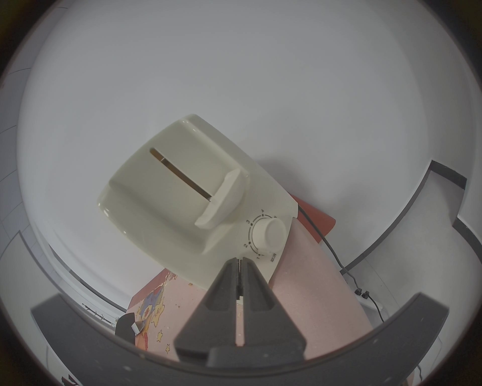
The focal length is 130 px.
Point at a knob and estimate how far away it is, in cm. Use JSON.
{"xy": [268, 231], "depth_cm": 9.7}
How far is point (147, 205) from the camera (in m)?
0.073
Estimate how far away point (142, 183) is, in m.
0.073
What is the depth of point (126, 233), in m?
0.061
